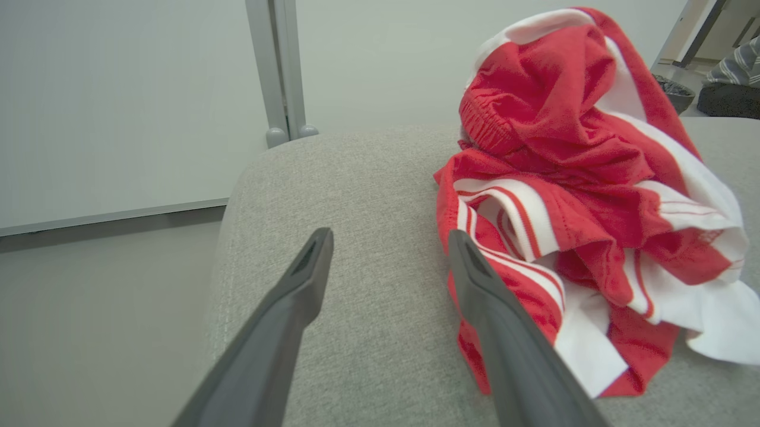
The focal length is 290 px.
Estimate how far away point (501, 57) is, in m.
0.175
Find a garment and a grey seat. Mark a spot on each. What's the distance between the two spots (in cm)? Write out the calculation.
Garment: at (589, 203), depth ≈ 14.6 cm
Grey seat: at (381, 375), depth ≈ 14.2 cm
Difference across the image ≈ 13.5 cm
Depth difference = 14.6 - 14.2 = 0.4 cm
Distance = √(difference across the image² + depth difference²) = √(13.5² + 0.4²) = 13.5 cm
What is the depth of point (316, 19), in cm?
49.4
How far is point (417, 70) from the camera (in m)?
0.599
